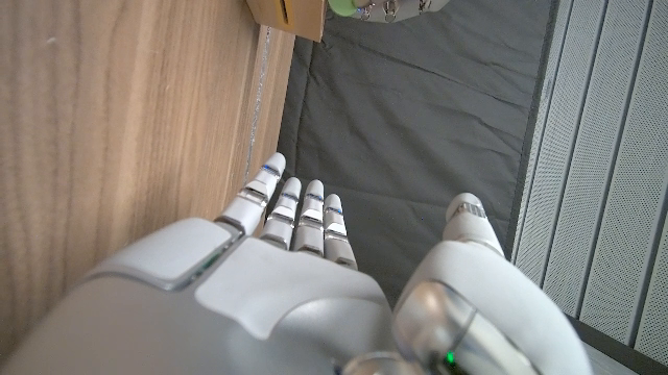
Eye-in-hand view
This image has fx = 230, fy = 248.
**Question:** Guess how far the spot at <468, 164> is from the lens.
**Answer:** around 76.8 centimetres

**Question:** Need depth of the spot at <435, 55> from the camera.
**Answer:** around 72.9 centimetres

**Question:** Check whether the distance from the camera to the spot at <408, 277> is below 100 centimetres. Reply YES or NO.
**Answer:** YES

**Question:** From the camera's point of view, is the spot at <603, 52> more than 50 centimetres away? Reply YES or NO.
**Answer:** YES

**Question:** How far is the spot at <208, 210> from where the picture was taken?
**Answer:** around 27.1 centimetres

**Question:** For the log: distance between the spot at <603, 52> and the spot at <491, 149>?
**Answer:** around 123.0 centimetres

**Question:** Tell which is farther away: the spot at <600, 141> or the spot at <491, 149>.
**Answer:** the spot at <600, 141>

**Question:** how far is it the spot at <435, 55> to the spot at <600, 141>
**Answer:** around 119.3 centimetres

